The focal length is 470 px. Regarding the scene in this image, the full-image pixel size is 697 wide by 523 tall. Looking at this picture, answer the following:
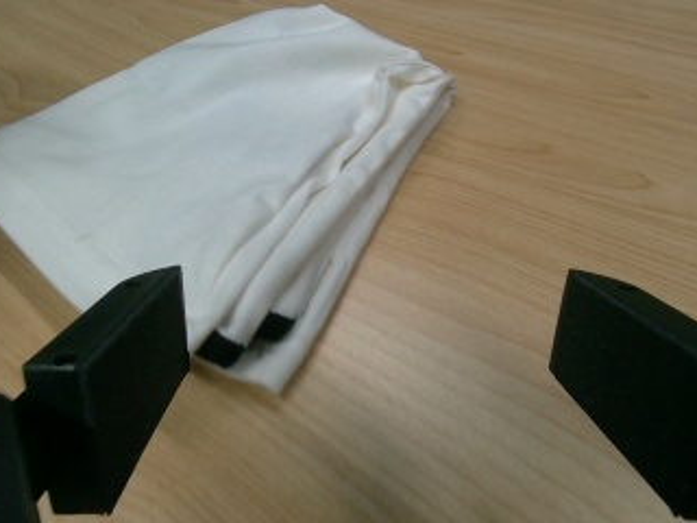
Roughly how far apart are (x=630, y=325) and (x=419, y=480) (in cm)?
7.7

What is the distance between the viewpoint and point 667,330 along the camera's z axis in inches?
2.94

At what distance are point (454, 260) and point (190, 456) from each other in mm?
114

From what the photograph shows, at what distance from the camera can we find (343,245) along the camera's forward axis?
0.180 m

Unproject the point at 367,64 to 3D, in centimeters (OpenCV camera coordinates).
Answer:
(0.8, -9.2, 22.0)

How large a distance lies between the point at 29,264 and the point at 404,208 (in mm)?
161

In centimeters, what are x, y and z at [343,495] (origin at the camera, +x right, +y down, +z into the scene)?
(-0.2, 6.6, 13.2)

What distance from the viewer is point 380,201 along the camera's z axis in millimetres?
196

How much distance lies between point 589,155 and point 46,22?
0.391m

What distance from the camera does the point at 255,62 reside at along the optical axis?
0.729 feet

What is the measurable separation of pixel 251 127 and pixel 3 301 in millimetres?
124

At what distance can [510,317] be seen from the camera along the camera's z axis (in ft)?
0.541

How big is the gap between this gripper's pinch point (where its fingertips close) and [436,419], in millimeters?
54

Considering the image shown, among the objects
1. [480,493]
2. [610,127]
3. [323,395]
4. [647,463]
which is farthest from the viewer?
[610,127]

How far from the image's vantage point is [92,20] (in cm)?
34.6

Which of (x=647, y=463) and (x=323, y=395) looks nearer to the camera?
(x=647, y=463)

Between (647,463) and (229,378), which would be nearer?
(647,463)

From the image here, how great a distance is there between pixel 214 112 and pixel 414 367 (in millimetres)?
145

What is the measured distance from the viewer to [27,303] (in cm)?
18.0

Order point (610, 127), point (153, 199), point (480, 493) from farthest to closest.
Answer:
point (610, 127) > point (153, 199) > point (480, 493)

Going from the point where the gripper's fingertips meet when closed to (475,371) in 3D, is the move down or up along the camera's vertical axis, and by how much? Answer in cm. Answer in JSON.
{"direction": "down", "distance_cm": 2.7}

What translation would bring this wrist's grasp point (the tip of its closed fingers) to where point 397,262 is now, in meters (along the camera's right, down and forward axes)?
(0.015, -0.008, 0.070)

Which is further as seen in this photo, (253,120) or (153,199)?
(253,120)

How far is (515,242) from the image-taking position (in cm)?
18.5

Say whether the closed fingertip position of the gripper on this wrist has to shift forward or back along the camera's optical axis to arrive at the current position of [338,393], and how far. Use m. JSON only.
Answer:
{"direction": "forward", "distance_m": 0.037}

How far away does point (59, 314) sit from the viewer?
0.176 meters

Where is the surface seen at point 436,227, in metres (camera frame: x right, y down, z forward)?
(0.035, -0.014, 0.193)
